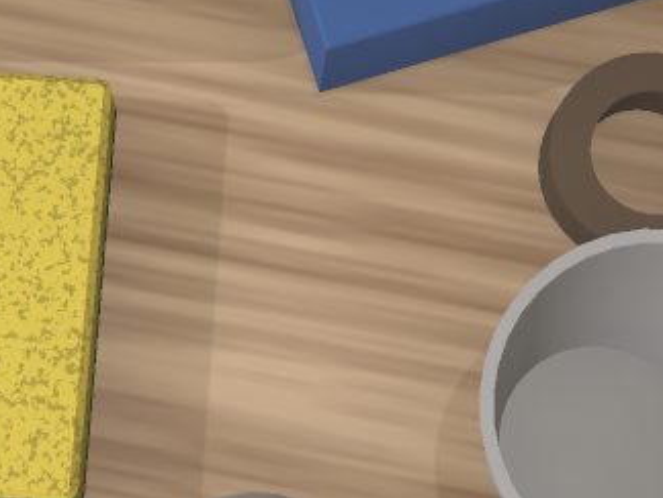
- Say how far the surface at [516, 232] is from the surface at [346, 417].
- Roughly 2.6 inches.
- Compute the depth of the surface at [541, 488] in camera coordinates.
- Roughly 19.7 inches.
- Tell me the distance from the camera to the surface at [205, 48].
- Roughly 20.6 inches.
- Measure how far the surface at [205, 48] and the surface at [608, 441] are from each other.
- Roughly 5.7 inches.
- How far does the camera sit from the surface at [516, 232]?
- Roughly 20.4 inches.
